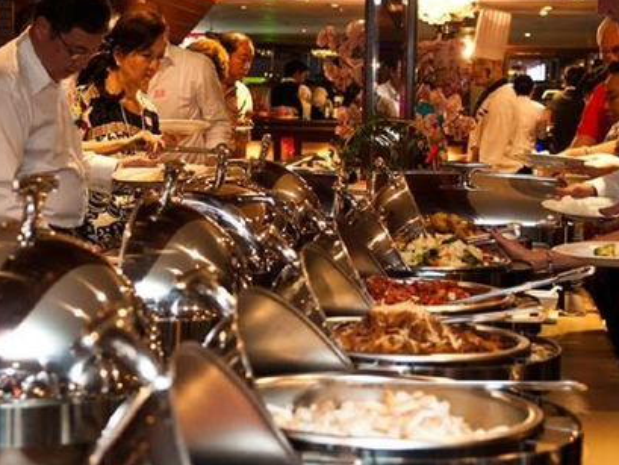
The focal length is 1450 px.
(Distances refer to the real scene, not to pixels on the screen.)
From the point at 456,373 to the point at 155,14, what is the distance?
11.9 feet

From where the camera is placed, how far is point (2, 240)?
1.35 meters

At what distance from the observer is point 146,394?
101 centimetres

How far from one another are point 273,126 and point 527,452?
15082 millimetres

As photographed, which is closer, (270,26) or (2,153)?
(2,153)

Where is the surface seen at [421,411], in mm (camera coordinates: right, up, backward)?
(133, -212, -1731)

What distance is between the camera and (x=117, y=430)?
3.31ft

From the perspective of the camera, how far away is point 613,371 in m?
2.57

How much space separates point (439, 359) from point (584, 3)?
54.3ft

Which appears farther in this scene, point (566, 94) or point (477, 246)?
point (566, 94)

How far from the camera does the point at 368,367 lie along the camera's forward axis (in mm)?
2048

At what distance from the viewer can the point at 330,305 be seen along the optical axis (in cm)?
251

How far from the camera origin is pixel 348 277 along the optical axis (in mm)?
2566

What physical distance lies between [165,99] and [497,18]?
5686 mm

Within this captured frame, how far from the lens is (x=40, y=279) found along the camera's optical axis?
4.28 ft

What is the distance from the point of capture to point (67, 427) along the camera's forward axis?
1.26m

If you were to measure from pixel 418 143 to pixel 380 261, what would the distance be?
215cm

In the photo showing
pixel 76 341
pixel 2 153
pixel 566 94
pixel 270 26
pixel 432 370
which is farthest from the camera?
pixel 270 26

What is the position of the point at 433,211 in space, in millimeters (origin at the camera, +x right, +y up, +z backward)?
(438, 75, -5120)

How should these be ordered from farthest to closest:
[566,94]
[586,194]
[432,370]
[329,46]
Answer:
1. [566,94]
2. [329,46]
3. [586,194]
4. [432,370]

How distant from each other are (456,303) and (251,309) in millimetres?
929

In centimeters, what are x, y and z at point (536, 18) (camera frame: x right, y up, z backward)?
(331, 312, -2115)
